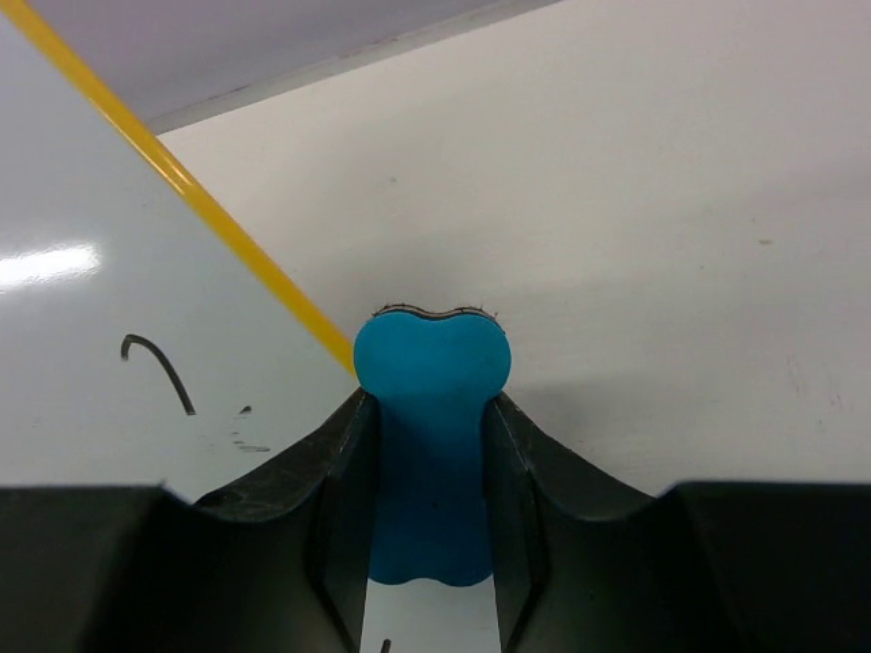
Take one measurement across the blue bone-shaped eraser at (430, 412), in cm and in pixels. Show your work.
Real size: about 6.9 cm
Opposite edges: (424, 578), (434, 315)
Apparent size = sqrt((434 - 424)^2 + (578 - 315)^2) = 263 px
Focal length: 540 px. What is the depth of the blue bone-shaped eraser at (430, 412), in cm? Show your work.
Distance from the camera = focal length * real size / apparent size = 540 * 6.9 / 263 = 14.2 cm
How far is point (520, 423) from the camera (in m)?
0.112
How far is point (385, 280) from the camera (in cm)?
26.8
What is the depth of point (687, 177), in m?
0.230
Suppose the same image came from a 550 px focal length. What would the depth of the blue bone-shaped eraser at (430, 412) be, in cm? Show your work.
Distance from the camera = focal length * real size / apparent size = 550 * 6.9 / 263 = 14.4 cm
